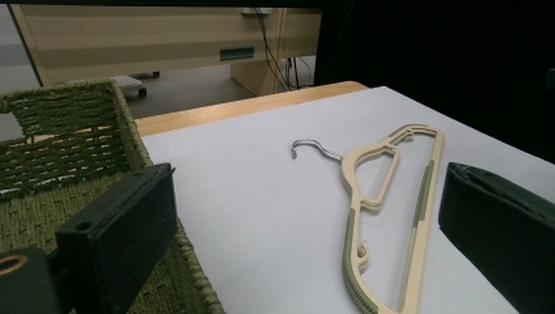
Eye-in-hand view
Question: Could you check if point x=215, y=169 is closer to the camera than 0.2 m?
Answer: nope

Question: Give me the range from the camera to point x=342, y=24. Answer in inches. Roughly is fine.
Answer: It's 57 in away.

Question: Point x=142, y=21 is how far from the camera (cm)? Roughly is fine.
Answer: It's roughly 127 cm from the lens.

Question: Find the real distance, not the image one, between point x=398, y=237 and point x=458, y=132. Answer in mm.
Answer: About 348 mm apart.

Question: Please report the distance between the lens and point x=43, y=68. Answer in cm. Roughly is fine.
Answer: About 116 cm from the camera.

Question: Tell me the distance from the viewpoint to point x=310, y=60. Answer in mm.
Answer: Close to 2174 mm.

